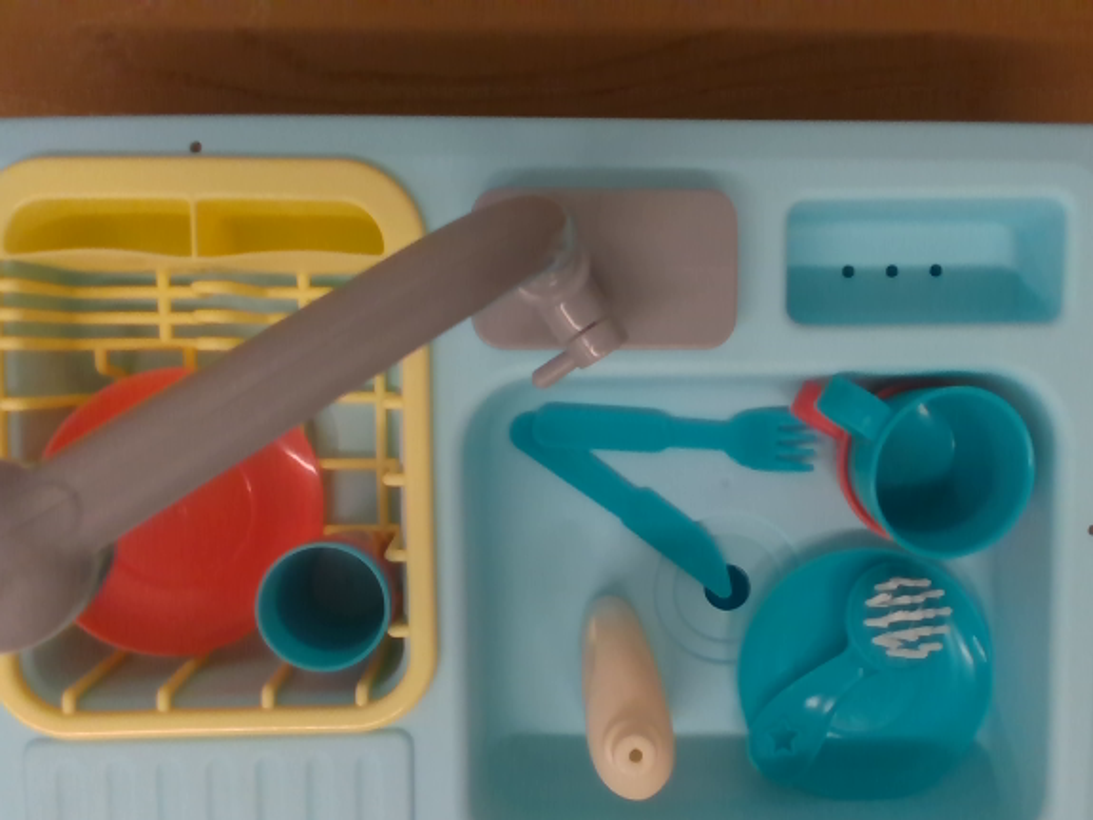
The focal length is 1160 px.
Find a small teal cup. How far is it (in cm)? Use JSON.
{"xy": [939, 467], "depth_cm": 43.1}
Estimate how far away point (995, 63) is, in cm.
48.2
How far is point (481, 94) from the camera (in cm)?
47.3
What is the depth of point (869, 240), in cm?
42.6
